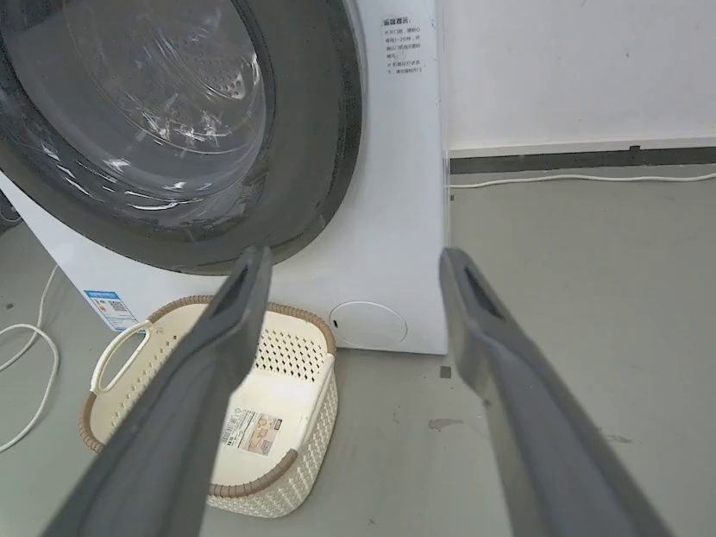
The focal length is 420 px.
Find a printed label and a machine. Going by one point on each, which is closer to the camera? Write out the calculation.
Printed label: at (105, 300), depth ≈ 71.8 cm
Machine: at (178, 73), depth ≈ 45.9 cm
Compare the depths: 45.9 < 71.8
Answer: machine
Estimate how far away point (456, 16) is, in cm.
81.8
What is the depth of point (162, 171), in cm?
54.0
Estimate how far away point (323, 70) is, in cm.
33.9
